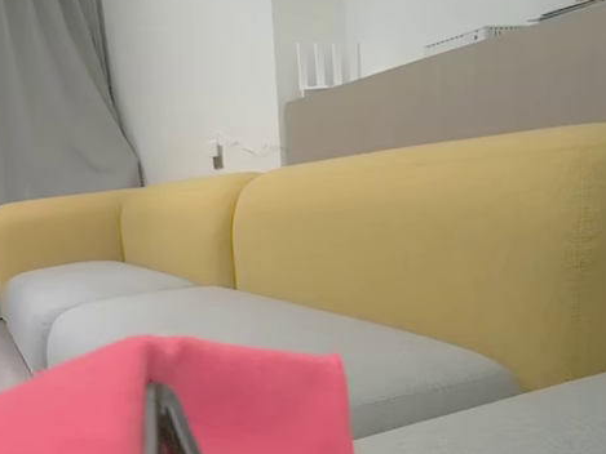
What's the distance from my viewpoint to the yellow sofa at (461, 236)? 47.2 in, roughly.
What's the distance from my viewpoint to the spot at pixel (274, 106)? 91.2 in, roughly.
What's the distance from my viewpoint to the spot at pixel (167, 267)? 97.2 in, roughly.
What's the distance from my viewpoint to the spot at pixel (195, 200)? 84.9 in, roughly.
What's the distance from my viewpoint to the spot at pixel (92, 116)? 141.8 in, roughly.
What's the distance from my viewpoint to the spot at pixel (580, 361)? 41.7 in, roughly.
